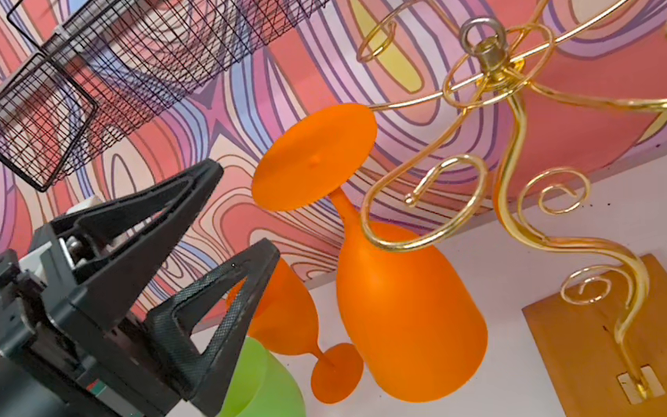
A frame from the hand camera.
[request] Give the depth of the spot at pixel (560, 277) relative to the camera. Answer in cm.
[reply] Along the camera's viewing axis, the spot at pixel (560, 277) is 56.8 cm out.
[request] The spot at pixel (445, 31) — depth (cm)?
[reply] Relative to the camera, the spot at pixel (445, 31) sits at a depth of 57.6 cm.
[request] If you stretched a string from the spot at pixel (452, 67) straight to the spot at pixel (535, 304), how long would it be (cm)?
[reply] distance from the spot at pixel (452, 67) to the spot at pixel (535, 304) is roughly 25.1 cm
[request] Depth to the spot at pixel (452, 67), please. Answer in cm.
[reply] The camera sees the spot at pixel (452, 67) at a depth of 59.9 cm.
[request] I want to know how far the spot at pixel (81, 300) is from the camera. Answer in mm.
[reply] The spot at pixel (81, 300) is at a depth of 176 mm.
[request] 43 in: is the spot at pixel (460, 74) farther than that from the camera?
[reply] nope
